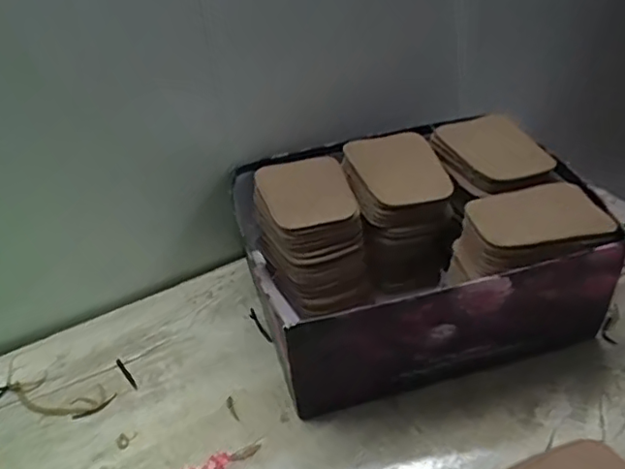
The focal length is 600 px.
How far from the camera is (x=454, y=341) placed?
1.701ft

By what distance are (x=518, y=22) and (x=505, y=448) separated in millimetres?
424

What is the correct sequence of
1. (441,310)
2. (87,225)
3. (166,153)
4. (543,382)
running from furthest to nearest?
(87,225) > (166,153) > (543,382) > (441,310)

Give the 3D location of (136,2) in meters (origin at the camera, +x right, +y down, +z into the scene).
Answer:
(-0.183, -0.241, 0.620)

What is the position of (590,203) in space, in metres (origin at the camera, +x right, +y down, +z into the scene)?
(0.256, -0.028, 0.549)

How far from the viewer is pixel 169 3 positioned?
603 millimetres

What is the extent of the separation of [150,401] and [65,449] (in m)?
0.080

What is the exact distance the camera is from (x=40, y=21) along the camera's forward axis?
2.195 ft

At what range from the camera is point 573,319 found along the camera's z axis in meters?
0.549

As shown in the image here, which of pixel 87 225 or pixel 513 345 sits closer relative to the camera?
pixel 513 345

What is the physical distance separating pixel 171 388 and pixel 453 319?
0.271 meters

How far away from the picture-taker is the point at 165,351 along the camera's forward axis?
0.602 metres

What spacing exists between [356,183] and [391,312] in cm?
17.6

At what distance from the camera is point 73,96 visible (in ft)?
2.280

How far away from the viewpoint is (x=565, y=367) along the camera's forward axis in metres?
0.546

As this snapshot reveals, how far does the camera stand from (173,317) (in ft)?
2.097

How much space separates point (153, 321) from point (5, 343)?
0.289 m

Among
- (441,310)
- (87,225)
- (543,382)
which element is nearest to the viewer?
(441,310)

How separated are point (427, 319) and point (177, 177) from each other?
1.138 feet

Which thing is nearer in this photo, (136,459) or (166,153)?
(136,459)

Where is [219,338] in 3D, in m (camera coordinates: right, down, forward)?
(-0.094, 0.105, 0.600)

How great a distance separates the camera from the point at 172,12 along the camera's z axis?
60.5 cm

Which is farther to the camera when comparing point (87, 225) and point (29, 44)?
point (87, 225)
